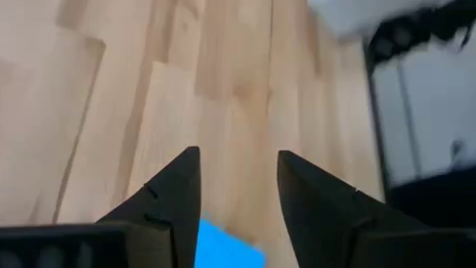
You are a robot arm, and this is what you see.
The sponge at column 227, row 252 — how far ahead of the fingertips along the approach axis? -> 10.6 cm
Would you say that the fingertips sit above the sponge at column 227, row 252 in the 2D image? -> yes
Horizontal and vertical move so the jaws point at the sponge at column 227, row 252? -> left by 0.0 cm; down by 14.6 cm
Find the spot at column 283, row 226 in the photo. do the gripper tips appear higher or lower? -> higher
